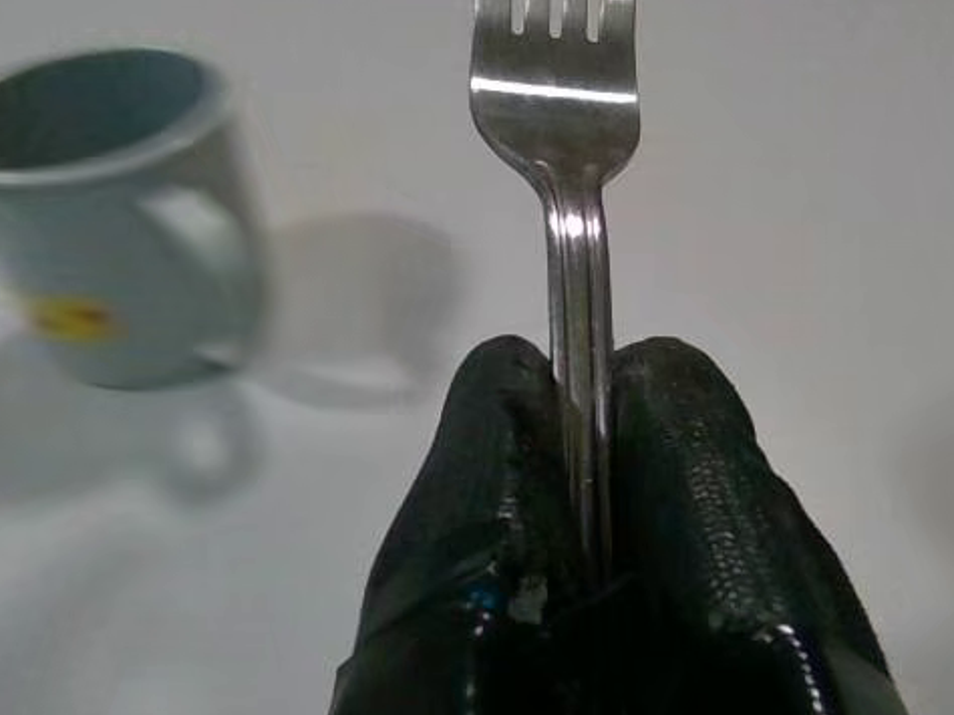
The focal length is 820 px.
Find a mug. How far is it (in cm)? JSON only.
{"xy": [168, 232], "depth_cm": 21.8}
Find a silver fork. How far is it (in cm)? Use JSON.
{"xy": [552, 95], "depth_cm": 12.1}
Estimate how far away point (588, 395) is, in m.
0.089
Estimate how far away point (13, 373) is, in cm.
24.5
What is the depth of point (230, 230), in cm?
23.3
